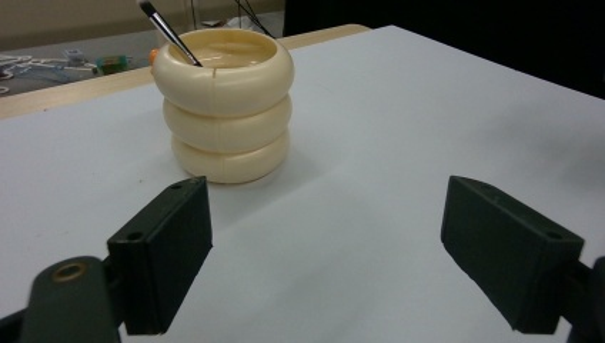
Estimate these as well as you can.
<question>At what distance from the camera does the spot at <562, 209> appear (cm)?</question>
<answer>Looking through the camera, the spot at <562, 209> is about 27.1 centimeters away.</answer>
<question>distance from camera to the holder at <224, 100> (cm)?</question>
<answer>The holder at <224, 100> is at a depth of 20.3 centimeters.</answer>
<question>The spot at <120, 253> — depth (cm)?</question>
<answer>The spot at <120, 253> lies at roughly 6.5 centimeters from the camera.</answer>
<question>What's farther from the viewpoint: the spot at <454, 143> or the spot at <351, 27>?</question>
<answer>Given the spot at <454, 143> and the spot at <351, 27>, the farther one from the lens is the spot at <351, 27>.</answer>
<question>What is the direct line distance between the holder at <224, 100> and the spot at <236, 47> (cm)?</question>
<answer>The real-world distance between the holder at <224, 100> and the spot at <236, 47> is approximately 9.2 centimeters.</answer>
